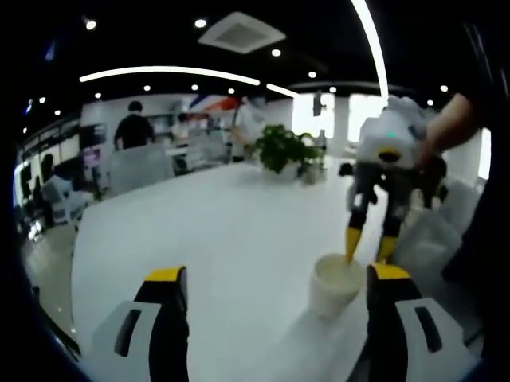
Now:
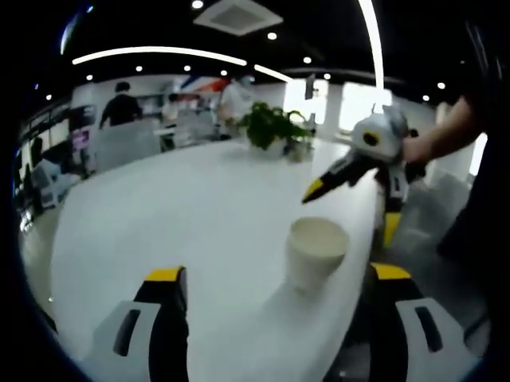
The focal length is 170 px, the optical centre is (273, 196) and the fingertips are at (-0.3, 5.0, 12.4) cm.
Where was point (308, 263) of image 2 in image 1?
[330, 295]
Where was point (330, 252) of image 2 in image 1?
[348, 285]
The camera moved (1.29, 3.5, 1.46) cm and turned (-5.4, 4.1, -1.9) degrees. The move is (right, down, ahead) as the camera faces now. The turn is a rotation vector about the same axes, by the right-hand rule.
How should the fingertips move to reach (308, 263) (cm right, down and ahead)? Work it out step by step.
In image 1: (330, 295)
Lens distortion: too large to triangulate
Depth by eye ≈ 16.2 cm
Right of the camera ≈ 3.6 cm
Down from the camera ≈ 6.9 cm
From the fingertips = (right, down, depth) - fingertips = (3.6, 6.9, 16.2) - (-0.3, 5.0, 12.4) = (3.9, 1.9, 3.8) cm
Between the fingers? no
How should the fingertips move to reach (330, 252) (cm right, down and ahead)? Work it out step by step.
In image 1: (348, 285)
Lens distortion: too large to triangulate
Depth by eye ≈ 16.4 cm
Right of the camera ≈ 6.0 cm
Down from the camera ≈ 5.9 cm
From the fingertips = (right, down, depth) - fingertips = (6.0, 5.9, 16.4) - (-0.3, 5.0, 12.4) = (6.3, 0.9, 4.0) cm
Between the fingers? no
